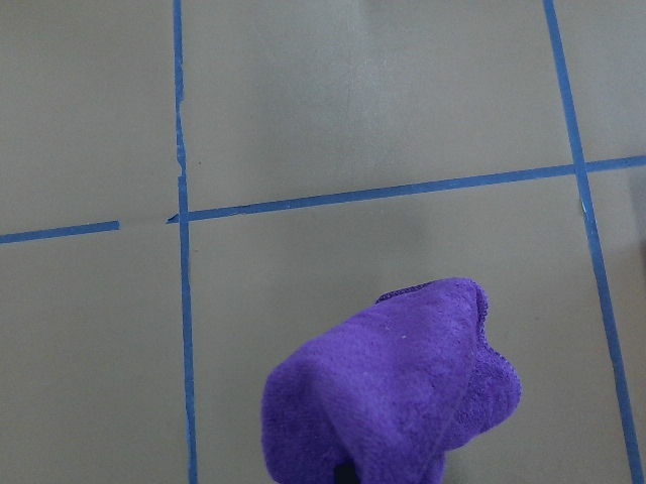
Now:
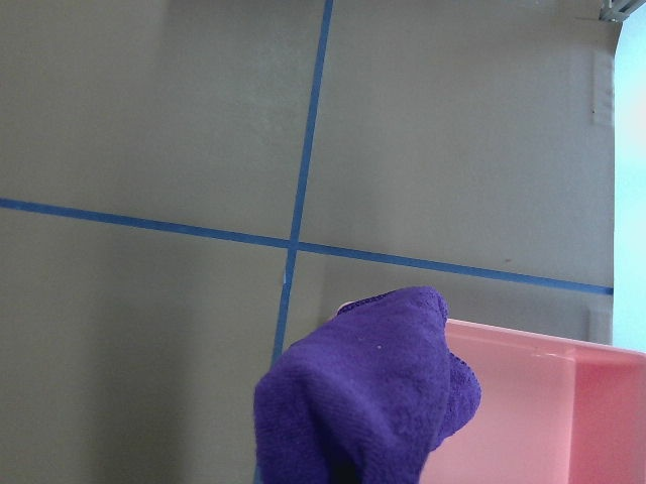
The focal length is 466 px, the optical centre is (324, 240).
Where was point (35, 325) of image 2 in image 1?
[340, 317]
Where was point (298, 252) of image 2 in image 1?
[589, 175]
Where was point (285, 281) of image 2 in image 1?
[585, 210]
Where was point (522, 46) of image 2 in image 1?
out of view
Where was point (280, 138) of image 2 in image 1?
[525, 57]
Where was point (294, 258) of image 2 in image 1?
[586, 182]
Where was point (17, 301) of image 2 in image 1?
[316, 298]
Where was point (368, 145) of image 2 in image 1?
[631, 32]
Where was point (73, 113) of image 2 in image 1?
[307, 102]
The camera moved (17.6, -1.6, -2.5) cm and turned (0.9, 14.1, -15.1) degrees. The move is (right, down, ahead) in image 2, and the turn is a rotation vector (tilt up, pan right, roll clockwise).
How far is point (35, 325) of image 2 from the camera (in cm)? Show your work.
Same point in image 1: (340, 317)
Lens distortion: small
Without the rotation = (340, 317) rotated by (-0.9, -14.1, 15.1) degrees = (202, 313)
Shift in x = 202 - 35 = 167 px
Pixels from centre = 202 - 324 = -122 px
Depth = (focal length * move right - pixels from centre * move ahead) / shift = (466 * 17.6 - (-122) * (-2.5)) / 167 = (8201.6 - 305) / 167 = 7896.6 / 167 = 47.3 cm
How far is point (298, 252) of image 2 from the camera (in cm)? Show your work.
Same point in image 1: (589, 175)
Lens distortion: small
Without the rotation = (589, 175) rotated by (-0.9, -14.1, 15.1) degrees = (460, 238)
Shift in x = 460 - 298 = 162 px
Pixels from centre = 460 - 324 = 136 px
Depth = (focal length * move right - pixels from centre * move ahead) / shift = (466 * 17.6 - 136 * (-2.5)) / 162 = (8201.6 - (-340)) / 162 = 8541.6 / 162 = 52.7 cm
